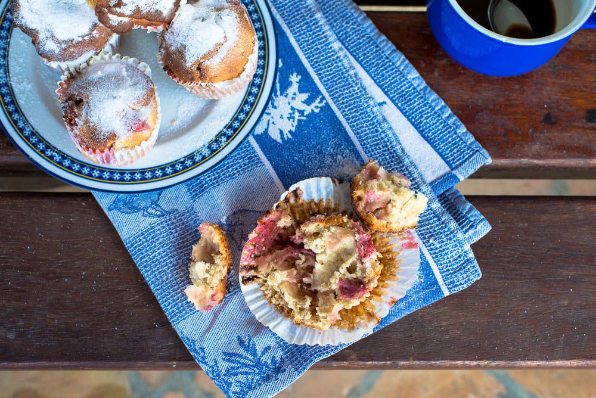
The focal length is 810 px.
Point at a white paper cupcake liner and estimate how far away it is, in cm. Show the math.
Pixel: (381, 308)
Endpoints: (283, 338), (406, 231)
Size in the image = √((406 − 283)² + (338 − 231)²) = 163 px
Actual size ≈ 11.0 cm
Distance = focal length × actual size ÷ size in the image = 810 × 11.0 ÷ 163 = 54.7 cm
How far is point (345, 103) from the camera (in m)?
0.571
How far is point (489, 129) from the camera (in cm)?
58.2
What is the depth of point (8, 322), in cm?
56.8
